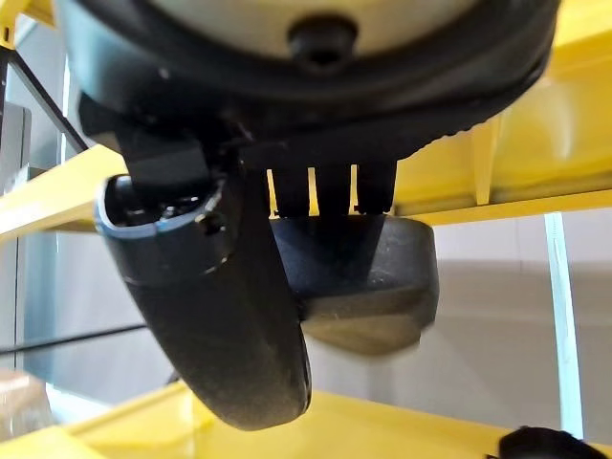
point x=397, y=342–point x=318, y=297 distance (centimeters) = 3.5
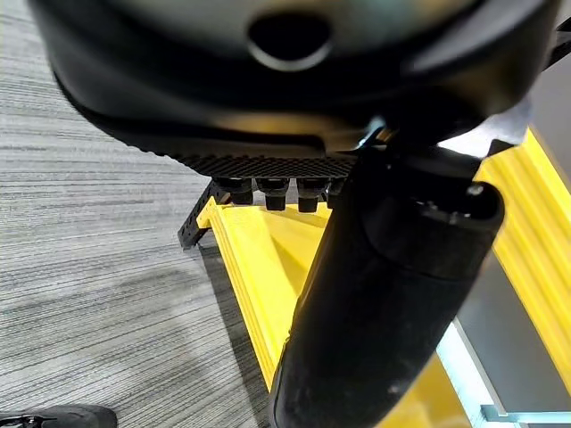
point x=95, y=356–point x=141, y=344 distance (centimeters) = 6.7
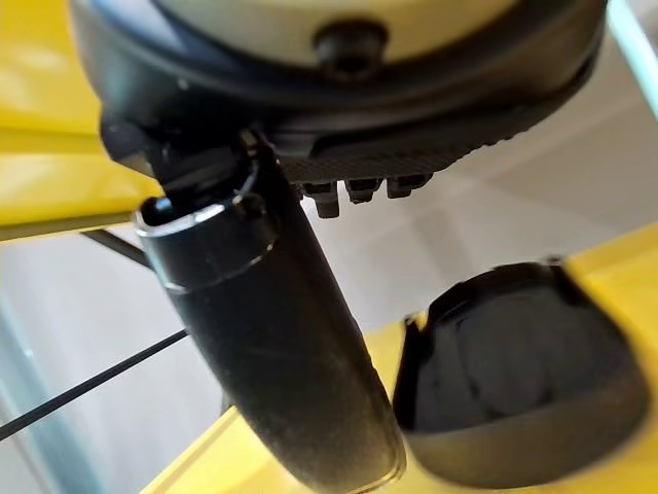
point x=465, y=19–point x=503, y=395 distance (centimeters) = 19.3
